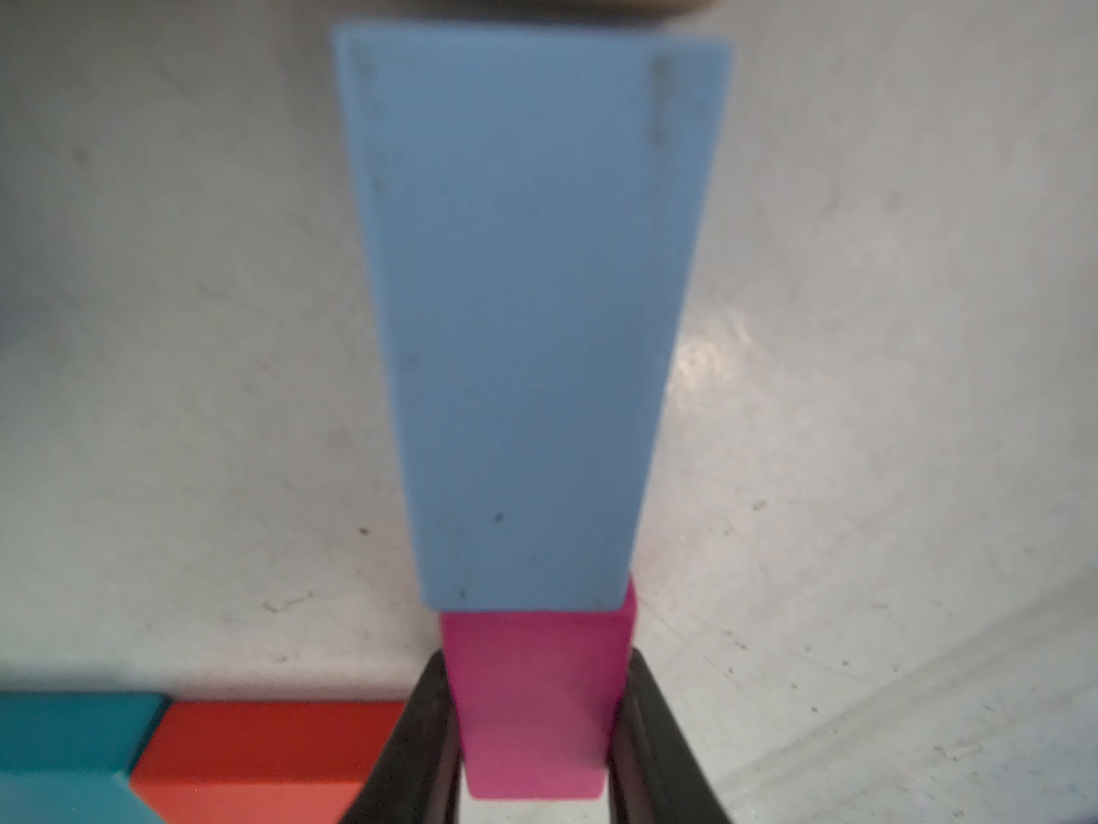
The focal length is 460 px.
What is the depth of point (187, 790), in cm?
9.2
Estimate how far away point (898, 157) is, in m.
0.050
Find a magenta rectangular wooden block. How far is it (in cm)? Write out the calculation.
Position in the image: (537, 720)
Edges: (458, 716), (624, 688)
Span in the image = sqrt((624 - 458)^2 + (716 - 688)^2) = 168 px
True span ≈ 2.8 cm
Depth = focal length * true span / span in the image = 460 * 2.8 / 168 = 7.7 cm
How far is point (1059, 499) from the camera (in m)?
0.078
